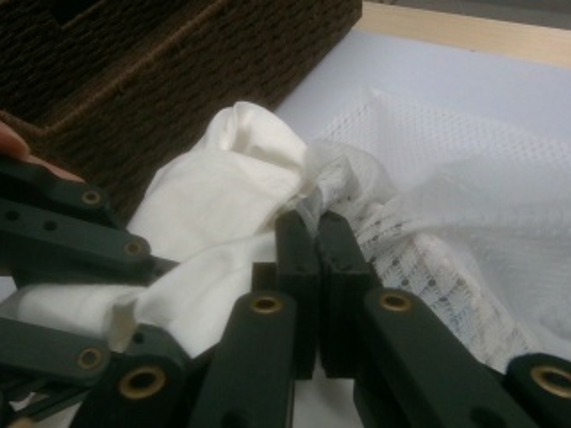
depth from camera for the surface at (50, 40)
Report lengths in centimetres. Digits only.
42.9

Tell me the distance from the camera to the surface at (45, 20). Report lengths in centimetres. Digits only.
41.7

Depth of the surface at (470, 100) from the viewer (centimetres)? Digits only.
34.7

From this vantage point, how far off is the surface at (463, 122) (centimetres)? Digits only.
33.3

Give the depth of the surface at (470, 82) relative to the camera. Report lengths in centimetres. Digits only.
35.9

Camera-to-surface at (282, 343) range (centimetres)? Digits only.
6.1

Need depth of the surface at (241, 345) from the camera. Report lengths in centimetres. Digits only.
6.0

